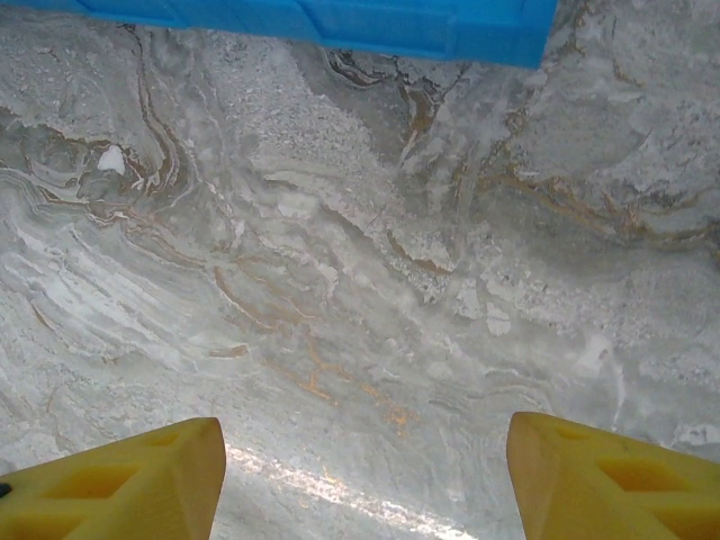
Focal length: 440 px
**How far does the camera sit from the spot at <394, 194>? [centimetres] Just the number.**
23.7

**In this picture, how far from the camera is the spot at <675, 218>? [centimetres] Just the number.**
20.5

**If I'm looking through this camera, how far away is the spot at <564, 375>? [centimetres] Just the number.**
21.0

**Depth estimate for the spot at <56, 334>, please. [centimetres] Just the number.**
28.0

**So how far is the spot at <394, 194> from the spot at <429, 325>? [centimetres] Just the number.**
7.2

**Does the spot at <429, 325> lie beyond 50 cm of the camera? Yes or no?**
no

